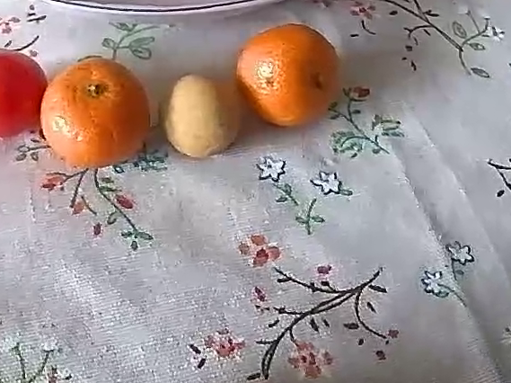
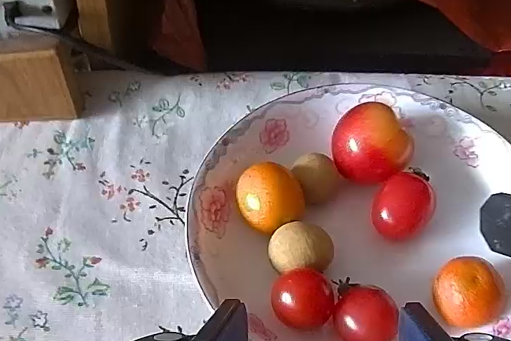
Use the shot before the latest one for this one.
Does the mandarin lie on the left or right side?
left
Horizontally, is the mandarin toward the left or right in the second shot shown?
right
